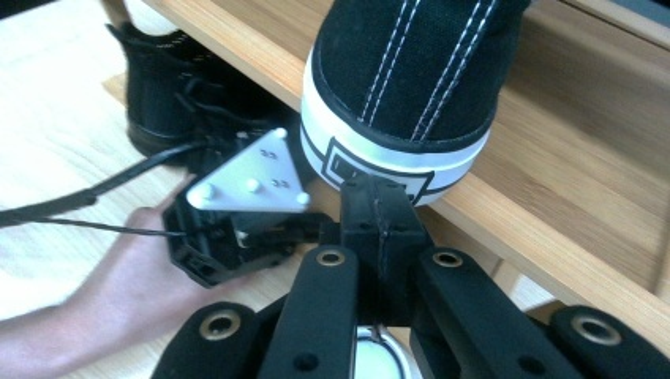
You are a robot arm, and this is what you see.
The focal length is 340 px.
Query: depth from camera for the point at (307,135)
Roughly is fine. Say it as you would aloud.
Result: fourteen centimetres
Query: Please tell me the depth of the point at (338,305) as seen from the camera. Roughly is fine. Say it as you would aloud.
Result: six centimetres
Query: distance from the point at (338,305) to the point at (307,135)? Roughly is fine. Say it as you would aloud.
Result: nine centimetres
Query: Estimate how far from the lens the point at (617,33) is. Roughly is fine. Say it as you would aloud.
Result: twenty-two centimetres
